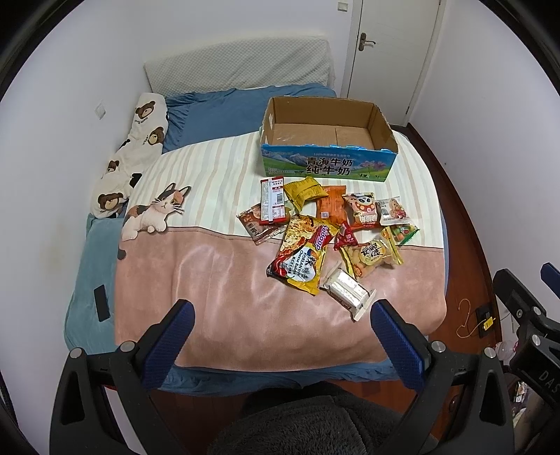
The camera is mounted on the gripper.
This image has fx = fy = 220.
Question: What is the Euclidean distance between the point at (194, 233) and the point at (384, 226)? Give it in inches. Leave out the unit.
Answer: 17.1

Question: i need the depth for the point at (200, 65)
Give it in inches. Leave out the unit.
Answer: 38.9

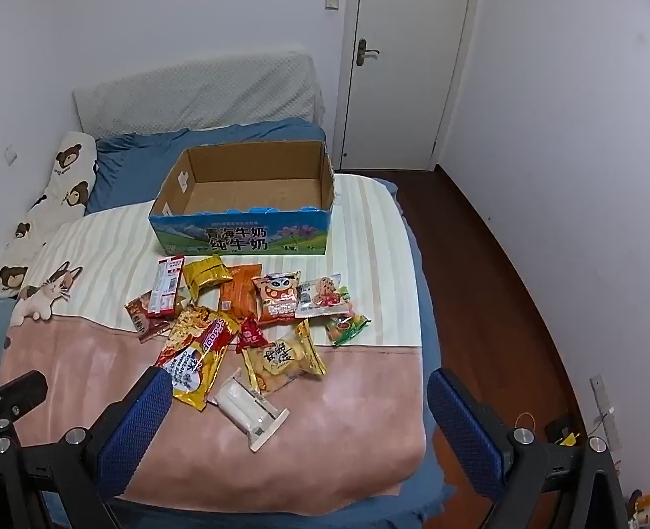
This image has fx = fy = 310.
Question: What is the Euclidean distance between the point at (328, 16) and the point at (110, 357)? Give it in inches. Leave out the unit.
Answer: 74.4

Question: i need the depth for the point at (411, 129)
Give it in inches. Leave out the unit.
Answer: 80.9

